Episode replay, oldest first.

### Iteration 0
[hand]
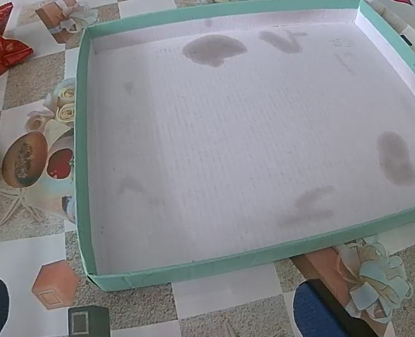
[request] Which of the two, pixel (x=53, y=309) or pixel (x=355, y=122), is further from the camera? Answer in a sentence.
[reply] Of pixel (x=53, y=309) and pixel (x=355, y=122), the camera is farther from pixel (x=355, y=122).

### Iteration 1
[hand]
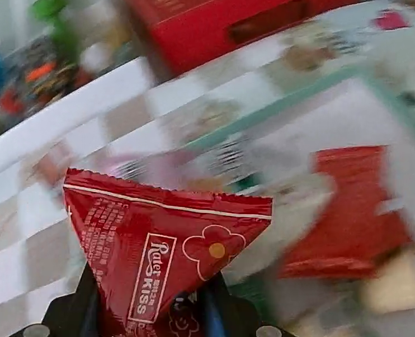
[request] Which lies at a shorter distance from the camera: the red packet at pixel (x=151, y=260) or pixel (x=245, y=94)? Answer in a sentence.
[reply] When the red packet at pixel (x=151, y=260) and pixel (x=245, y=94) are compared by distance to the camera, the closer is the red packet at pixel (x=151, y=260).
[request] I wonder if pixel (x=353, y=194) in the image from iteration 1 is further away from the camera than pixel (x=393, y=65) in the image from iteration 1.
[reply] no
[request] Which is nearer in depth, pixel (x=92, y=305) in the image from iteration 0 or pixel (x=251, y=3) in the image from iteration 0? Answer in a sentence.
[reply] From the camera's viewpoint, the closer of pixel (x=92, y=305) in the image from iteration 0 and pixel (x=251, y=3) in the image from iteration 0 is pixel (x=92, y=305) in the image from iteration 0.
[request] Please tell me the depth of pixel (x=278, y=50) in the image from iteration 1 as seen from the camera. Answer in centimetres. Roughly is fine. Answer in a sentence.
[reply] From the lens, pixel (x=278, y=50) in the image from iteration 1 is about 38 centimetres away.
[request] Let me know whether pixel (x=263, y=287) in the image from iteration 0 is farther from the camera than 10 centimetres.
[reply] yes
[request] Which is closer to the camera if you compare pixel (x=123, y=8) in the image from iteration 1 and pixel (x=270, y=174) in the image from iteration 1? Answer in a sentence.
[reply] Comparing pixel (x=123, y=8) in the image from iteration 1 with pixel (x=270, y=174) in the image from iteration 1, the nearer to the camera is pixel (x=270, y=174) in the image from iteration 1.
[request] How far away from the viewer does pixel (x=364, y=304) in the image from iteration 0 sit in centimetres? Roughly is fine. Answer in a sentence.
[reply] From where the picture was taken, pixel (x=364, y=304) in the image from iteration 0 is about 18 centimetres away.
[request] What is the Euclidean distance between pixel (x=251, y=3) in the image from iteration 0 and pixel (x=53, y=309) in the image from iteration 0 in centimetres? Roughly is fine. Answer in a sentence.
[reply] The estimated distance from pixel (x=53, y=309) in the image from iteration 0 to pixel (x=251, y=3) in the image from iteration 0 is 31 centimetres.
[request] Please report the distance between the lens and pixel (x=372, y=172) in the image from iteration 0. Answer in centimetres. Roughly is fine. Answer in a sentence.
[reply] Pixel (x=372, y=172) in the image from iteration 0 sits 23 centimetres from the camera.
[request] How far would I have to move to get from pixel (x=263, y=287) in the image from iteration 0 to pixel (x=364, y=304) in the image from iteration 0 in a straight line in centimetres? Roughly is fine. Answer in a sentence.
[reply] Measured point to point, pixel (x=263, y=287) in the image from iteration 0 and pixel (x=364, y=304) in the image from iteration 0 are 7 centimetres apart.
